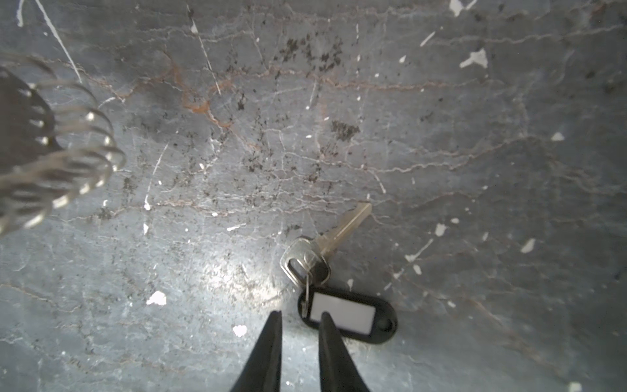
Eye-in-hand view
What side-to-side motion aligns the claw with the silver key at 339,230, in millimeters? 17 millimeters right.
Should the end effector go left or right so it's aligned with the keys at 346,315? Right, as far as I can tell.
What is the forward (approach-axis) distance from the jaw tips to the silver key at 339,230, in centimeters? Approximately 2.8 centimeters.
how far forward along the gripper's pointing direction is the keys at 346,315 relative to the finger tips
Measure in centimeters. 1.0 centimeters along the approach axis.
